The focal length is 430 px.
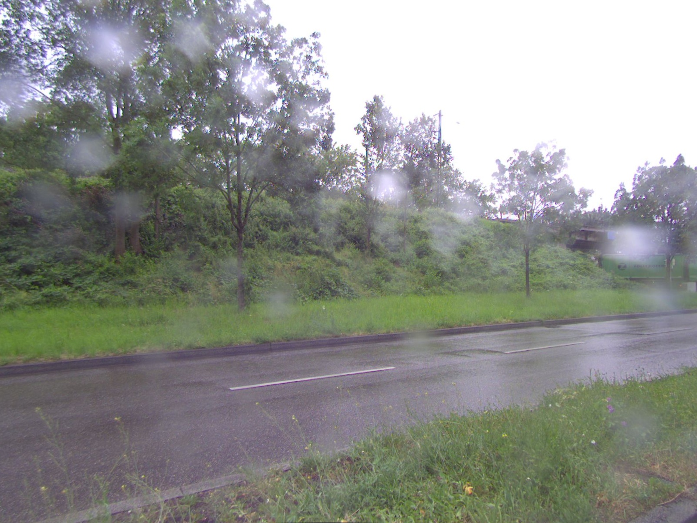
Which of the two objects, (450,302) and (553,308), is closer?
(553,308)

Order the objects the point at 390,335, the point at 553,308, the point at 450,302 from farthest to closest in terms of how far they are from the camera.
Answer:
the point at 450,302 → the point at 553,308 → the point at 390,335

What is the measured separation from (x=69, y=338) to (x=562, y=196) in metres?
19.3

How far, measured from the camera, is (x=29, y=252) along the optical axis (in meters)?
15.1

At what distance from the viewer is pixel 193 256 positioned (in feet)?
59.0

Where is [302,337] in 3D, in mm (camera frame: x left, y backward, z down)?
(1097, -10213, 1746)

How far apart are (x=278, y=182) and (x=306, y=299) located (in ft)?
17.4

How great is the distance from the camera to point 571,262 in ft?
110

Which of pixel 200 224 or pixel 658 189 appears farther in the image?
pixel 658 189

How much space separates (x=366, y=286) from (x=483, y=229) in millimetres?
16959

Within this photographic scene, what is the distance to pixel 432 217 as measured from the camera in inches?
1294

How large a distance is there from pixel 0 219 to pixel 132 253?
487 cm

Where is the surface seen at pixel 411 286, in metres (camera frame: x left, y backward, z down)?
(-2.97, -20.60, 1.18)

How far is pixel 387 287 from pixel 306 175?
910cm

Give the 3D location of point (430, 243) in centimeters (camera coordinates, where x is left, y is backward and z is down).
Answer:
(-496, -2648, -106)

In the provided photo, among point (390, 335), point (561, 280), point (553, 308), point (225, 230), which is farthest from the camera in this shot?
point (561, 280)

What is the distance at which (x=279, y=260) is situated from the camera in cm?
1995

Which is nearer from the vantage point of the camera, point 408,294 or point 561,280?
point 408,294

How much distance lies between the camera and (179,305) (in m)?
14.0

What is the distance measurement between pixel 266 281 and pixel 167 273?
3.87 metres

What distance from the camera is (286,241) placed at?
71.3 feet

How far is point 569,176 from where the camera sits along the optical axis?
20479 mm

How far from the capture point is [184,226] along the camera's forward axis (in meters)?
19.9
